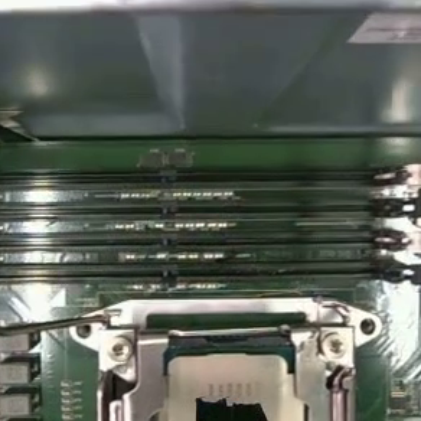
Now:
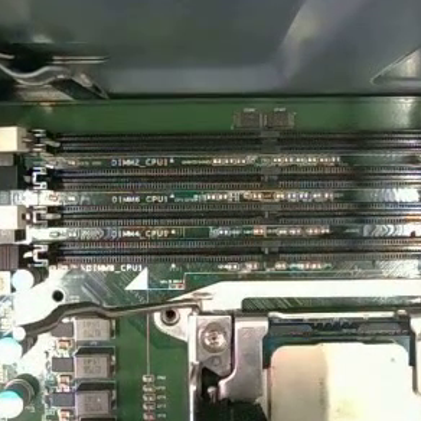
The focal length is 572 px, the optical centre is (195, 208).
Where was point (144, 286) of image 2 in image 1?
[62, 303]
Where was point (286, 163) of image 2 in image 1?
[184, 197]
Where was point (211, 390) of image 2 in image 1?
[117, 393]
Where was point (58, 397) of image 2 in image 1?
out of view
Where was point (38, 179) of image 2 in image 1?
out of view
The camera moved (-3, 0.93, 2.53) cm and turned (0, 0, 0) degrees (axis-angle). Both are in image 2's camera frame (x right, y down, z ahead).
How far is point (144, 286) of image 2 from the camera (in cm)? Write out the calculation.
Same point in image 1: (62, 303)
Lens distortion: small
With the camera's turn undone = (62, 303) rotated by (0, 0, 0) degrees = (62, 303)
Parallax in x = 62 - 144 = -82 px
Pixels from centre = 62 - 195 = -133 px
Depth = (focal length * move right - pixels from centre * move ahead) / parallax = (572 * (-3) - (-133) * 2.53) / (-82) = (-1716 - (-336.49)) / (-82) = -1379.51 / (-82) = 16.8 cm
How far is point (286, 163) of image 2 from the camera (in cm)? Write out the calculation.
Same point in image 1: (184, 197)
Lens distortion: small
With the camera's turn undone = (184, 197) rotated by (0, 0, 0) degrees = (184, 197)
Parallax in x = 184 - 286 = -102 px
Pixels from centre = 184 - 195 = -11 px
Depth = (focal length * move right - pixels from centre * move ahead) / parallax = (572 * (-3) - (-11) * 2.53) / (-102) = (-1716 - (-27.83)) / (-102) = -1688.17 / (-102) = 16.6 cm
